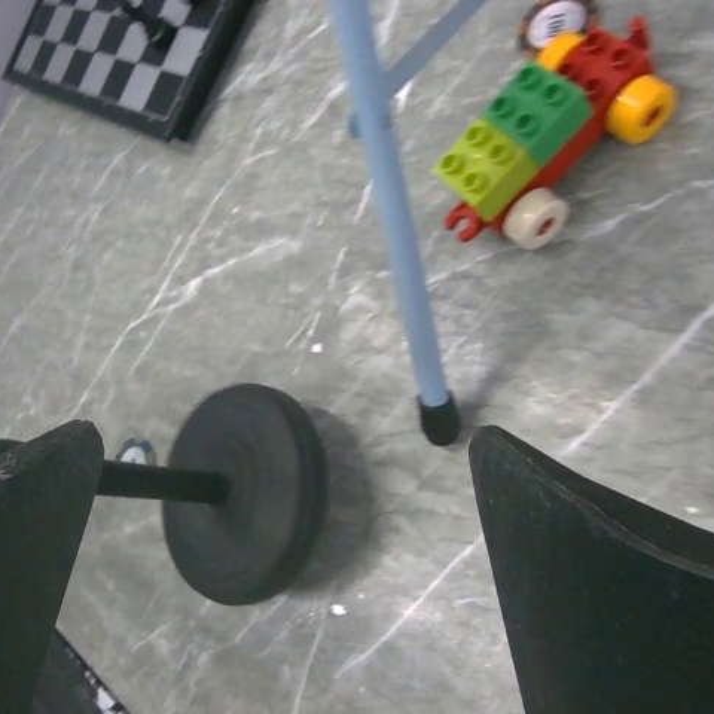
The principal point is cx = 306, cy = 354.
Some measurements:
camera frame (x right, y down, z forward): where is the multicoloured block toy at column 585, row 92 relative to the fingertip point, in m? (0.128, -0.133, 0.132)
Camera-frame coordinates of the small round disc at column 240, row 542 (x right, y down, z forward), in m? (-0.033, 0.094, 0.322)
